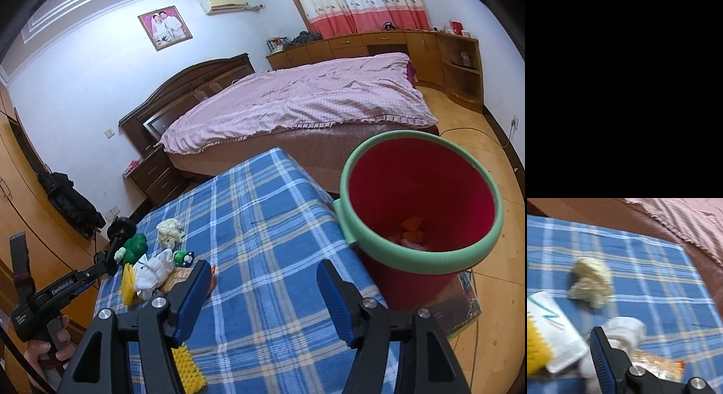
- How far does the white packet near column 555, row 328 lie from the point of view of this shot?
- About 20.6 cm
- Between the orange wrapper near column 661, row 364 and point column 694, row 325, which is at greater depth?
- Point column 694, row 325
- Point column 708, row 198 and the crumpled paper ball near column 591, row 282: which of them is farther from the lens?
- Point column 708, row 198
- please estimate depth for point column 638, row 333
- About 22.0 cm
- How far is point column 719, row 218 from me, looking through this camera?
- About 94.6 cm
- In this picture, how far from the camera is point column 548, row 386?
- About 18.6 cm
